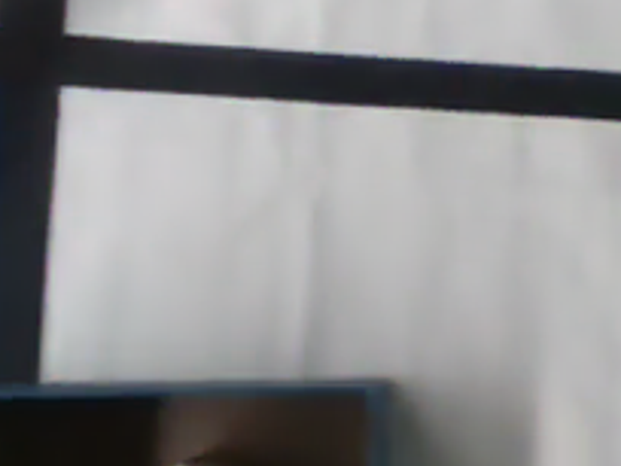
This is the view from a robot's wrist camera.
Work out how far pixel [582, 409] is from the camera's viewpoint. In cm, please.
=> Approximately 54.2 cm
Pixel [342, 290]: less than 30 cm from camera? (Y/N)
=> N
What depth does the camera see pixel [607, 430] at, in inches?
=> Approximately 21.3 in
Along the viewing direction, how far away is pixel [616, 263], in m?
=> Approximately 0.544 m
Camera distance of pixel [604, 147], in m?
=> Approximately 0.548 m
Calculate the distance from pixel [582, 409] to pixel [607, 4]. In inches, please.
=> Approximately 6.5 in
